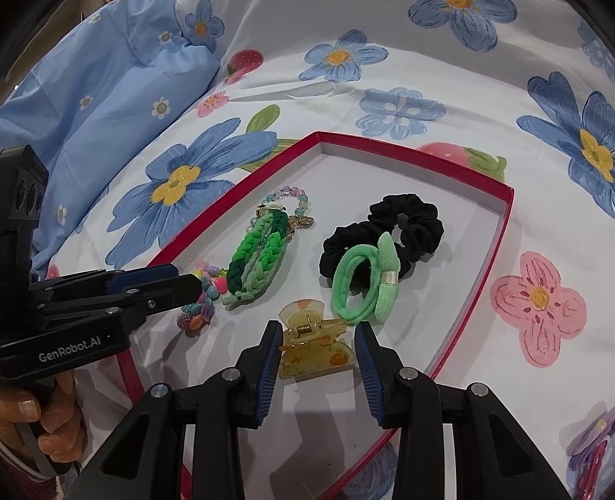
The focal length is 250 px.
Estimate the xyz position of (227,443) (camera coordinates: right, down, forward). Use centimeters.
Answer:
(-2.1, 4.8, 4.6)

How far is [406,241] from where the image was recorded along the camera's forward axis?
145 millimetres

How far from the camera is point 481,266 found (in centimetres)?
13.3

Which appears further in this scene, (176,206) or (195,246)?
(176,206)

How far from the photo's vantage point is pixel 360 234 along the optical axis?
14.9 centimetres

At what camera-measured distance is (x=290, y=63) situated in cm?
35.7

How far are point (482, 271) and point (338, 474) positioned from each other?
0.479 feet

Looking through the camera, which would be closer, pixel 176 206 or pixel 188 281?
pixel 188 281

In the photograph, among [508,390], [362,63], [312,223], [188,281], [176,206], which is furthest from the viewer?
[362,63]

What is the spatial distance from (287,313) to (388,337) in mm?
58

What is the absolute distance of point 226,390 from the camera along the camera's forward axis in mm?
67

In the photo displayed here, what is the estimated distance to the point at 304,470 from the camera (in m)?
0.088

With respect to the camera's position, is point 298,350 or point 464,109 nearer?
point 298,350

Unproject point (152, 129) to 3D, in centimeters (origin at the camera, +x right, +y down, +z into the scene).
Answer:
(-33.8, -26.6, 41.0)

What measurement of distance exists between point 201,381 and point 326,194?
182mm

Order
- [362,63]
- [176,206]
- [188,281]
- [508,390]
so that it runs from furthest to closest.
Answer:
1. [362,63]
2. [176,206]
3. [188,281]
4. [508,390]

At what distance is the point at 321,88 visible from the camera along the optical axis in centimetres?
31.0

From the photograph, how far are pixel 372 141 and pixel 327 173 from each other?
5.5 cm

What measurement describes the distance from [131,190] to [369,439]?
457 millimetres

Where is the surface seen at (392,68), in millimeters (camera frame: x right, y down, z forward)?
(120, -267, 272)

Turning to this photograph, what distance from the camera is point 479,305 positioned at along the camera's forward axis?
0.394ft

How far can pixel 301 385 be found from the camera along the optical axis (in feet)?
0.400
